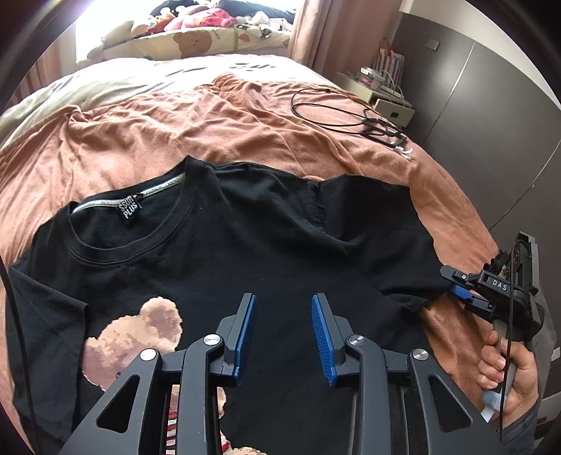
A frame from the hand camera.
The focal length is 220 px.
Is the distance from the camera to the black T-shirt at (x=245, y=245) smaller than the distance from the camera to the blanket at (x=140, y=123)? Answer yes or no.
Yes

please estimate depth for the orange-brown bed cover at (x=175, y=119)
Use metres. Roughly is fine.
About 0.31 m

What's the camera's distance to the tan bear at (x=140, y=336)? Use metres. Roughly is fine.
About 0.16 m

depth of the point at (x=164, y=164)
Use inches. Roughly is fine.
About 10 in

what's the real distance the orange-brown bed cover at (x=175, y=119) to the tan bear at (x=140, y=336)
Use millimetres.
About 352 mm

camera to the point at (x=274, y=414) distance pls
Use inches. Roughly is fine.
About 6 in

